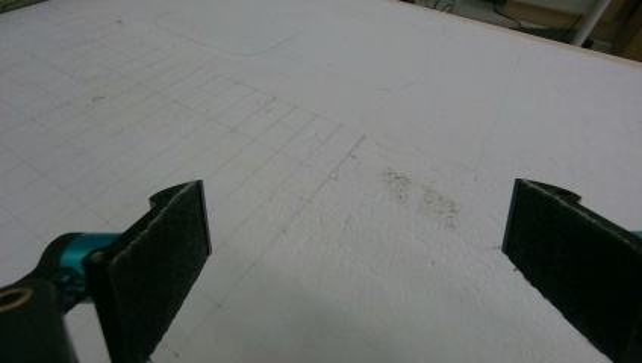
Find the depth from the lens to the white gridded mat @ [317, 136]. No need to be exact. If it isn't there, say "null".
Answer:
I'd estimate 225 mm.
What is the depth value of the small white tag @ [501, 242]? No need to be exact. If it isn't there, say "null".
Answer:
null
